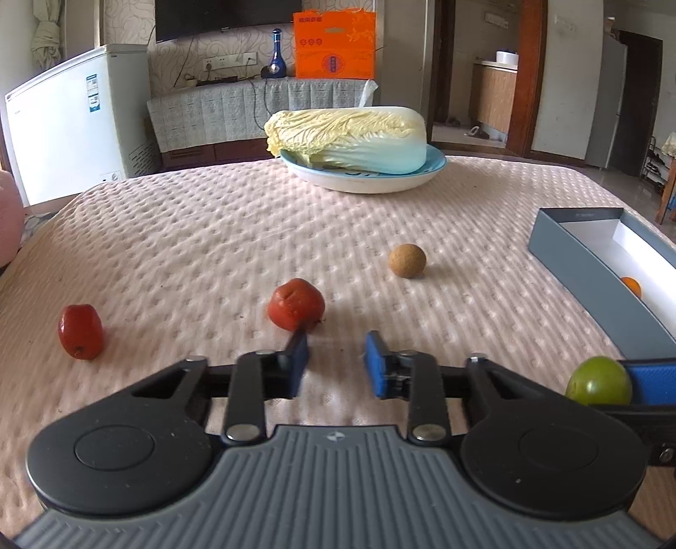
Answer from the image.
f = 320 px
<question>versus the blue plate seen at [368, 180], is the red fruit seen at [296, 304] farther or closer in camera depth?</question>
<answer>closer</answer>
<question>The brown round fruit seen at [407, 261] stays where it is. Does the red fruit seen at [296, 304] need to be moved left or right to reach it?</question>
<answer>right</answer>
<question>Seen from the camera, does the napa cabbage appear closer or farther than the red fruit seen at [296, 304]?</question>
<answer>farther</answer>
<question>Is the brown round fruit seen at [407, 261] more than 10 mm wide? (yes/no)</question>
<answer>Yes</answer>
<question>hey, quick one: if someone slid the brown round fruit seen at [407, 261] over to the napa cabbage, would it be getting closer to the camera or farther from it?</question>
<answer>farther</answer>
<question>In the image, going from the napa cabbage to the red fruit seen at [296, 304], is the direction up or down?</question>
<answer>down</answer>
